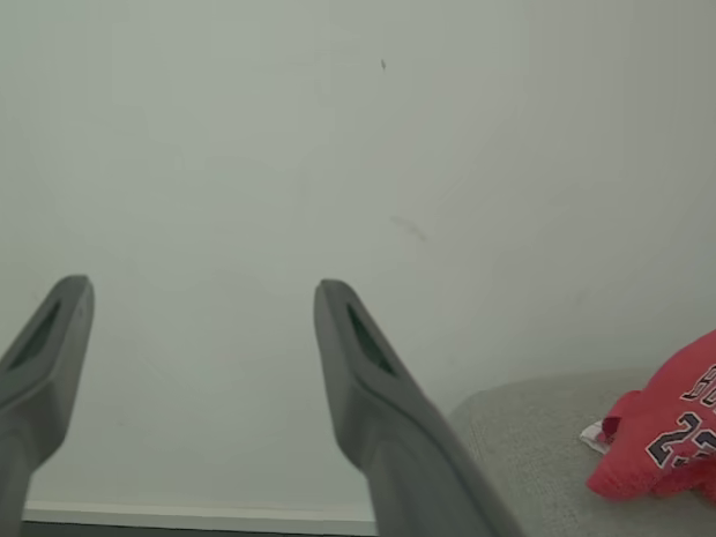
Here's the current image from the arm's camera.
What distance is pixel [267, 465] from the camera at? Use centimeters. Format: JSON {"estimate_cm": 69.7}
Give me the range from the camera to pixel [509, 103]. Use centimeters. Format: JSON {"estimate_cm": 56.8}
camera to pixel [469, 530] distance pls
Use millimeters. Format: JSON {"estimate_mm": 66}
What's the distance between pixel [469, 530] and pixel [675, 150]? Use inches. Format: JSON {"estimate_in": 23.9}
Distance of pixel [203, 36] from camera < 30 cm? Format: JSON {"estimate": false}
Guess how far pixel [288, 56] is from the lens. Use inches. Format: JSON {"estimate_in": 21.1}
